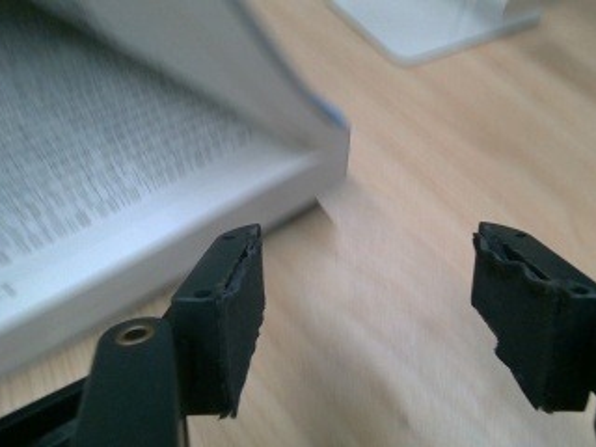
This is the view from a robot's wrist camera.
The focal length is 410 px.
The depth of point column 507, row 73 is 0.235 meters.
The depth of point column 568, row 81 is 0.234 meters.
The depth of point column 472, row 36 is 0.253 meters.
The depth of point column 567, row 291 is 0.065 meters.
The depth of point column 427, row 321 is 0.144 meters.
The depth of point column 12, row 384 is 0.131 meters.
